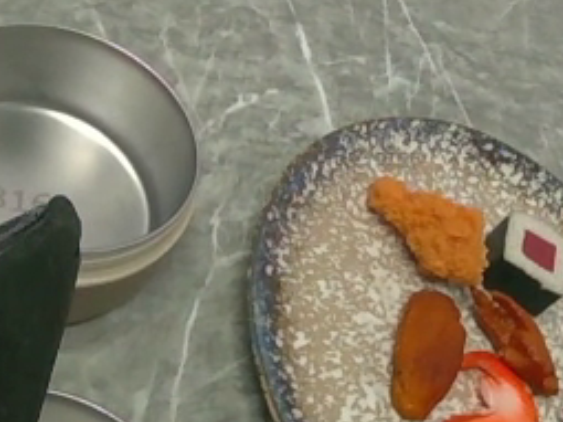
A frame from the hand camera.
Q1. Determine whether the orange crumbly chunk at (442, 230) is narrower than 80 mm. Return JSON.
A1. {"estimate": true}

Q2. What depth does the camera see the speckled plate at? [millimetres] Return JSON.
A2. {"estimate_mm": 406}

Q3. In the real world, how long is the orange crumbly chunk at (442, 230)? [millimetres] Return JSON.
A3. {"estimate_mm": 58}

